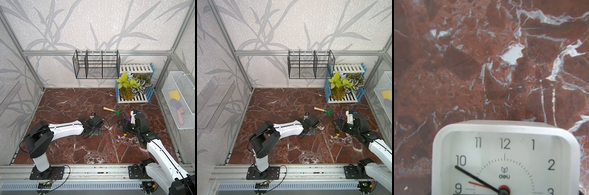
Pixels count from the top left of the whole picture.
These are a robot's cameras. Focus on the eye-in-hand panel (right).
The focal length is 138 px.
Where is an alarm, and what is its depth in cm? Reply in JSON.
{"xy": [504, 181], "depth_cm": 8.7}
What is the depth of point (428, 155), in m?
0.12
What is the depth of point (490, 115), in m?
0.12
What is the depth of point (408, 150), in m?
0.12
